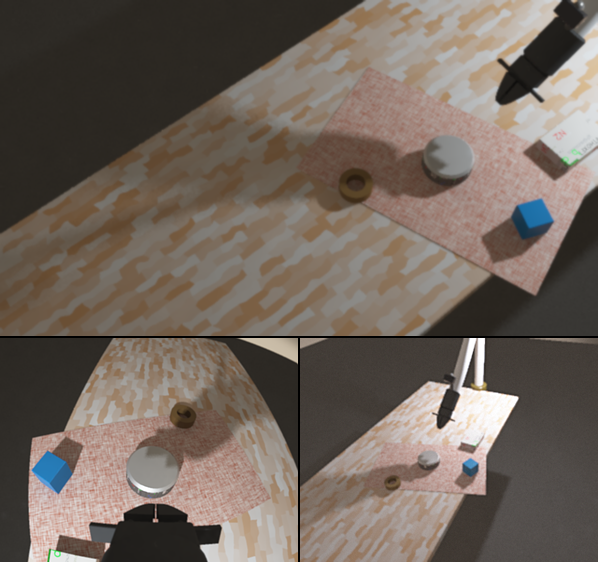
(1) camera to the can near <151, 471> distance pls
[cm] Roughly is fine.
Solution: 28
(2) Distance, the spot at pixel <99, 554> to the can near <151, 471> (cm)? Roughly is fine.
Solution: 15
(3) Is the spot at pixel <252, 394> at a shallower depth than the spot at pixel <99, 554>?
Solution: no
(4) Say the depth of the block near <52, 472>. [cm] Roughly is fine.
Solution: 25
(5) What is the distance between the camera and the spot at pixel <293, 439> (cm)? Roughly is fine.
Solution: 164
